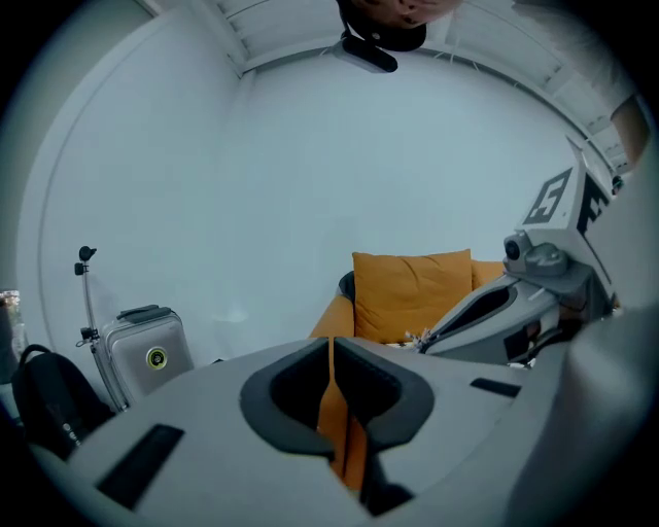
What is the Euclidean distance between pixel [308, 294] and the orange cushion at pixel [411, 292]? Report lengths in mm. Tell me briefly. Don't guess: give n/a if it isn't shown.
I get 434 mm.
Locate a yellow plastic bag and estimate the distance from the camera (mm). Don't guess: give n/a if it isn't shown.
n/a
